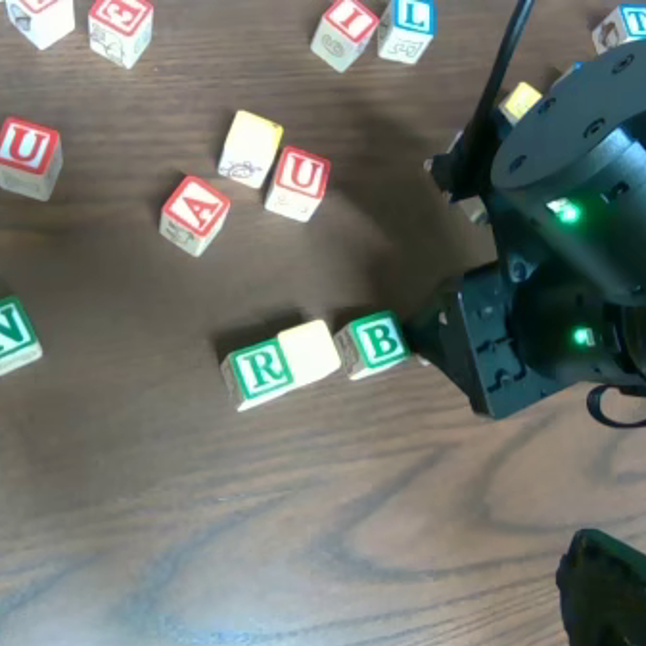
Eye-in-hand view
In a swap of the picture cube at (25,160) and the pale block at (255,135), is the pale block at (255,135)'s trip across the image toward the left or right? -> Left
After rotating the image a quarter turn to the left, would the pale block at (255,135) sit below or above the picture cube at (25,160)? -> Above
